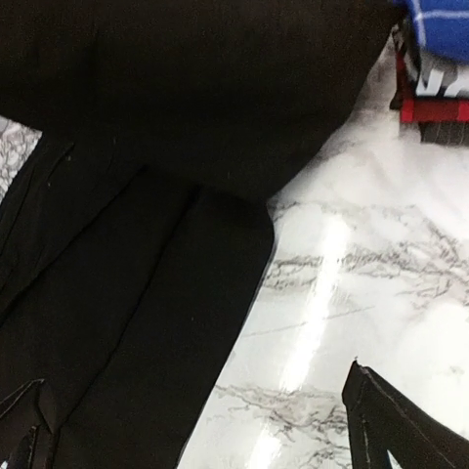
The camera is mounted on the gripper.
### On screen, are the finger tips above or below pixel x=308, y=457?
Above.

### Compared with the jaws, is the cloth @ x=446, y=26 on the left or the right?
Right.

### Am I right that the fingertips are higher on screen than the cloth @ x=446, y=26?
No.

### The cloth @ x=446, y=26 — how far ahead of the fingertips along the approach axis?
104 millimetres.

